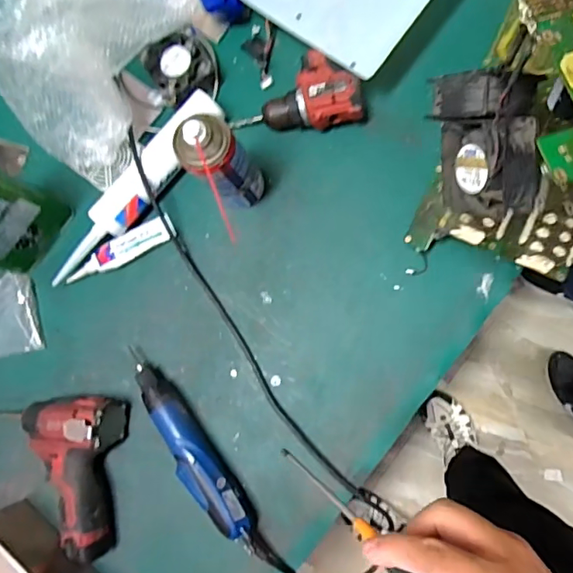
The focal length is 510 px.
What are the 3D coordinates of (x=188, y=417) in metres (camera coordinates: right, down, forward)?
(-0.119, 0.164, 0.665)

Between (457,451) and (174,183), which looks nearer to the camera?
(174,183)

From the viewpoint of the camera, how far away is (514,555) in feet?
0.898

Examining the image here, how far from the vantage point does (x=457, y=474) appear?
3.758 ft

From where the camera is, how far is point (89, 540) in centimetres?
64.4

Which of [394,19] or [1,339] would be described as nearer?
[394,19]

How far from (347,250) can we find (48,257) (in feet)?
1.349

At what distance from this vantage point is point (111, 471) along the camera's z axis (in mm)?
681

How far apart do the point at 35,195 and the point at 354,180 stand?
0.409 metres

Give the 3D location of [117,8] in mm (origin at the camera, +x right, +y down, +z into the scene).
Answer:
(-219, -369, 703)

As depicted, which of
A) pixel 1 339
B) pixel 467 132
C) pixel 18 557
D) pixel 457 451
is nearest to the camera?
pixel 467 132

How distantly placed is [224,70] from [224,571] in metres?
0.654

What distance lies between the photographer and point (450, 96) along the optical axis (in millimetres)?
440

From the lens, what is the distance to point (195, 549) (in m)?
0.647

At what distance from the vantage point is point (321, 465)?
2.083ft

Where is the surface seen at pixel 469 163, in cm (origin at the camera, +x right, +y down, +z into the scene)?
(16.1, -10.8, 42.8)

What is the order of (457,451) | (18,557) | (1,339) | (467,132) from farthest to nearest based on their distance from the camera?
(457,451)
(1,339)
(18,557)
(467,132)

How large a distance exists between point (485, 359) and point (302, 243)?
0.836 metres

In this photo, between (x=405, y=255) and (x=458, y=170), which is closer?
(x=458, y=170)

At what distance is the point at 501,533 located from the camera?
289 mm

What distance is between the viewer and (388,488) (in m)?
1.326

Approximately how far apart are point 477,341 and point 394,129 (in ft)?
2.655

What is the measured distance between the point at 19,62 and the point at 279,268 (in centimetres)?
44.3
